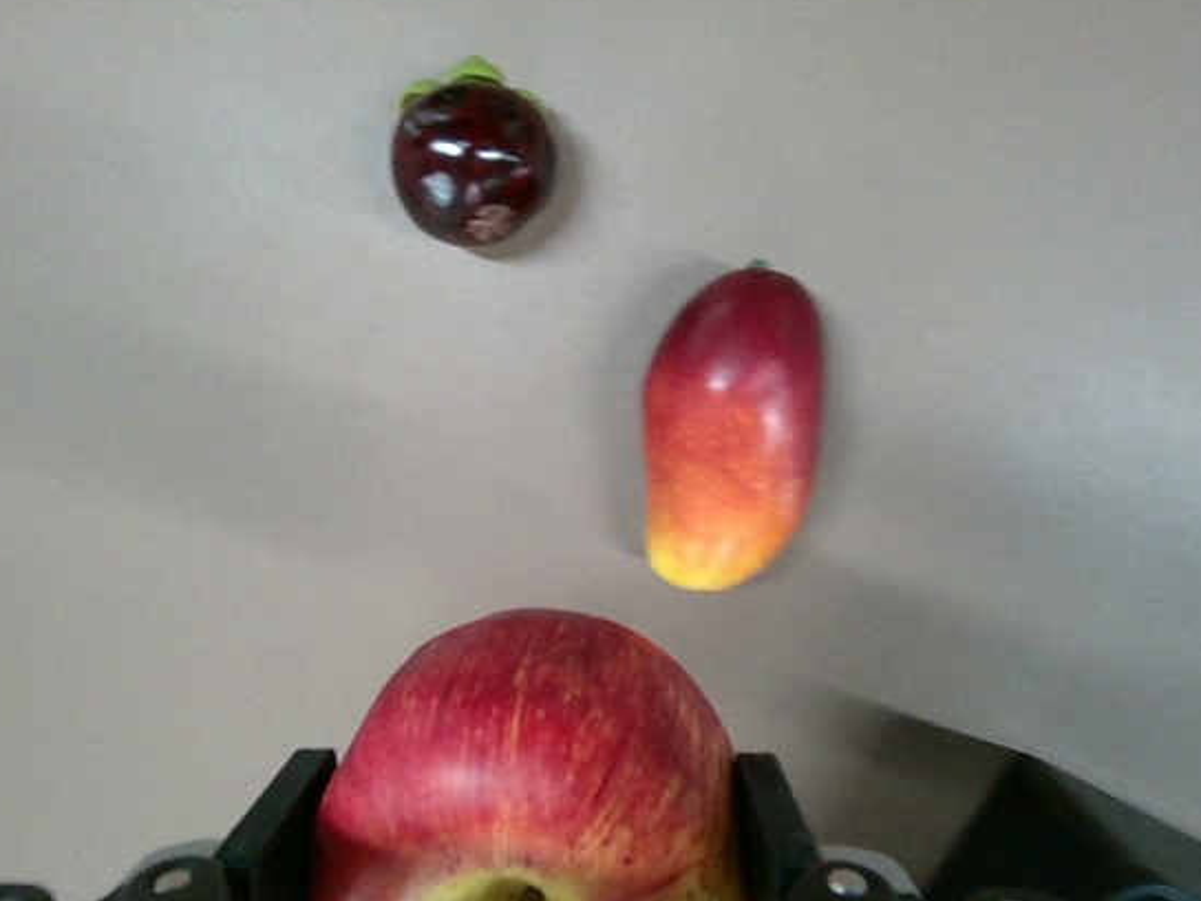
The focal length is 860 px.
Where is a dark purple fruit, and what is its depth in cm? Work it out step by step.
Location: (475, 149)
Endpoints: (434, 82), (511, 236)
Size in the image = sqrt((511 - 434)^2 + (236 - 82)^2) = 172 px
Actual size: about 5.9 cm
Distance = focal length * actual size / size in the image = 860 * 5.9 / 172 = 29.5 cm
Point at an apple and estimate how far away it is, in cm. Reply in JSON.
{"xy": [528, 838], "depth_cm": 11.6}
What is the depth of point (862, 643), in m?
0.360
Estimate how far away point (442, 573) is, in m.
0.376
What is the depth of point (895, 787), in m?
0.370
